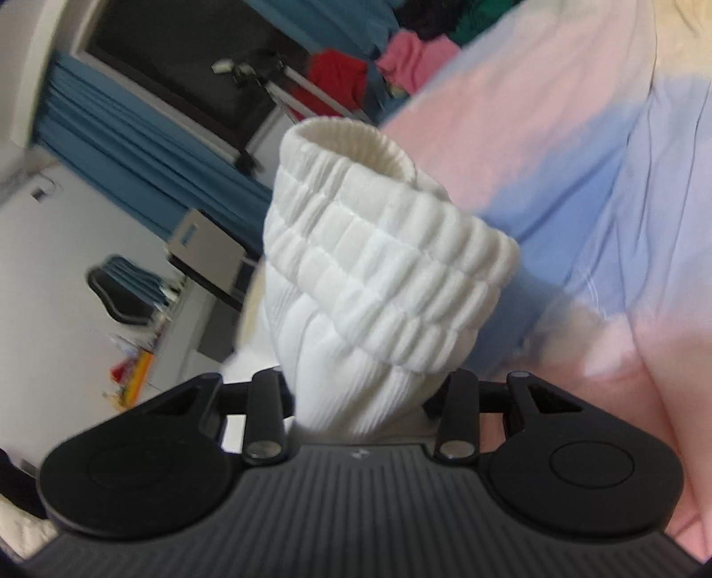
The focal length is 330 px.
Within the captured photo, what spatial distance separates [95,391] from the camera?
1248mm

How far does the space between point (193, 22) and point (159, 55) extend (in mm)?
318

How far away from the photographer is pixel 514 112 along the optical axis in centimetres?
29.1

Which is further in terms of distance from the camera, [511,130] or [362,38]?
[362,38]

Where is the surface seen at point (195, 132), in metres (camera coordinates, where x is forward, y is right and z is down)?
(1.708, -1.032, -0.914)

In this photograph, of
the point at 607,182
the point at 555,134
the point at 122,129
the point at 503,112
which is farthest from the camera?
the point at 122,129

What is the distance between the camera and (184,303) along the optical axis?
57.10 inches

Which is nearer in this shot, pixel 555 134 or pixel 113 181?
pixel 555 134

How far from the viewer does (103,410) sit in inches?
48.61

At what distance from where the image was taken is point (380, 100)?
1.318m

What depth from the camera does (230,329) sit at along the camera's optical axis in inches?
79.26

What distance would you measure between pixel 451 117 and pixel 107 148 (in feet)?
7.551

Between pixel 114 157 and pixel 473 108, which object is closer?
pixel 473 108

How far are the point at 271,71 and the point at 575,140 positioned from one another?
115.4 centimetres

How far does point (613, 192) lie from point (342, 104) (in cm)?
129.8

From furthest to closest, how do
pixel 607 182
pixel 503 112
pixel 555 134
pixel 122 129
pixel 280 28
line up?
pixel 122 129 → pixel 280 28 → pixel 503 112 → pixel 555 134 → pixel 607 182

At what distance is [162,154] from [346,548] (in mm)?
2197

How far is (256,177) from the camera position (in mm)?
1906

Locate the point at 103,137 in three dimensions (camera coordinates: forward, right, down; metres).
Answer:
(1.571, -1.763, -0.973)

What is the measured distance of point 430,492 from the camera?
48 mm

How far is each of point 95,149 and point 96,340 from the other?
132.9cm

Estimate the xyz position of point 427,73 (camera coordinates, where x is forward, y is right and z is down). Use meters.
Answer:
(1.042, 0.239, -0.771)

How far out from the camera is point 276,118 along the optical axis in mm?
1648
